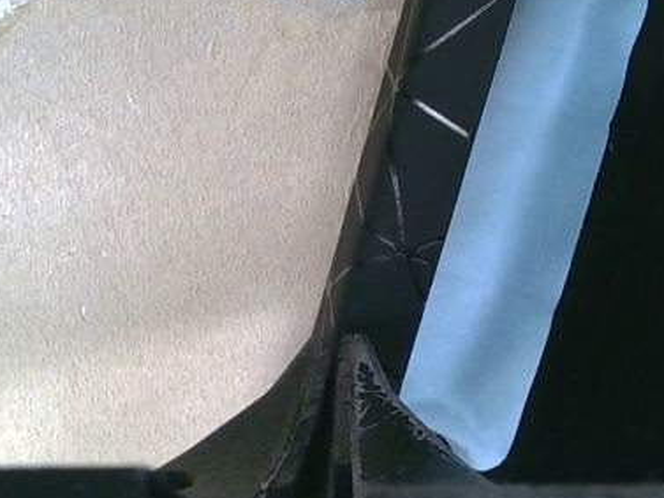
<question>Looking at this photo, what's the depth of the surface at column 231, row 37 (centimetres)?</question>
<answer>The estimated depth of the surface at column 231, row 37 from the camera is 16.6 cm.</answer>
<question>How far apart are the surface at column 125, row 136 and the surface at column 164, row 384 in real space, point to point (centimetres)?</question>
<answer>The actual distance between the surface at column 125, row 136 and the surface at column 164, row 384 is close to 6.7 cm.</answer>
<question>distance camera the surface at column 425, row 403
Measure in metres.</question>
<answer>Relative to the camera, the surface at column 425, row 403 sits at a depth of 0.193 m.</answer>
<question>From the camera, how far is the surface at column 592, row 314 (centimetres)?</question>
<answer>Seen from the camera, the surface at column 592, row 314 lies at a depth of 17.5 cm.</answer>
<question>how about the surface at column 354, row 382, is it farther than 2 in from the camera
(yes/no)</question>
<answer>yes</answer>
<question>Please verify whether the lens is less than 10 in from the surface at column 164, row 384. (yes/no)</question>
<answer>yes</answer>
